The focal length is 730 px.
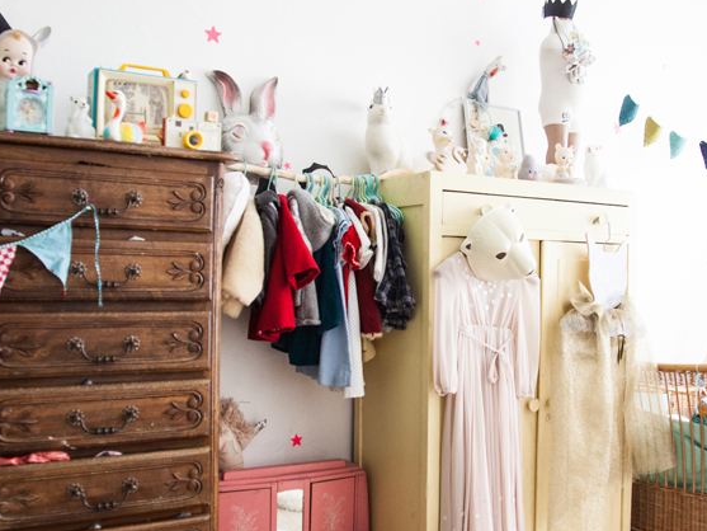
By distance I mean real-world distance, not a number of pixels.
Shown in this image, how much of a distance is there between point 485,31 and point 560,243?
3.29 feet

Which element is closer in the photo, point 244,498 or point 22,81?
point 22,81

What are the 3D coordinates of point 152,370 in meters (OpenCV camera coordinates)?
(-0.49, 0.25, 1.83)

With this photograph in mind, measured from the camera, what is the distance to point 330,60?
2616 millimetres

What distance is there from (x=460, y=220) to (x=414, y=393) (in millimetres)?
567

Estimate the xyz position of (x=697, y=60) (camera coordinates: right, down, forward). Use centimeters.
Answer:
(176, -105, 363)

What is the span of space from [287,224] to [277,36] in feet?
2.54

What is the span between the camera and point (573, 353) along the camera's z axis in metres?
2.50

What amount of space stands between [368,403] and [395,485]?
0.31m

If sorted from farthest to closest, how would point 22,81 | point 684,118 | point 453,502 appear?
1. point 684,118
2. point 453,502
3. point 22,81

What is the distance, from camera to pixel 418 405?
2.30m

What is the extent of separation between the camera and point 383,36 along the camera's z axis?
2.73m

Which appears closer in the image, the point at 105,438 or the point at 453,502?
the point at 105,438

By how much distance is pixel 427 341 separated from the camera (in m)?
2.26

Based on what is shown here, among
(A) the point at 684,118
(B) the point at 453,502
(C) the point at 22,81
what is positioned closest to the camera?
(C) the point at 22,81

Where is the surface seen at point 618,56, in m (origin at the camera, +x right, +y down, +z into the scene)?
(1.25, -0.98, 3.35)

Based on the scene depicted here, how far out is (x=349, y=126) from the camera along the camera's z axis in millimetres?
2647

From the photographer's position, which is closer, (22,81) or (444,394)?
(22,81)

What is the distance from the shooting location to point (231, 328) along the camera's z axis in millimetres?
2433

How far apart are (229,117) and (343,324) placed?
756mm

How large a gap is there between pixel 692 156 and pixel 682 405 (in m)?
1.55

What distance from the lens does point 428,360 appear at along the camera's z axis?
2251 millimetres

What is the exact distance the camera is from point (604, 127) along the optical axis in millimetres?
3304
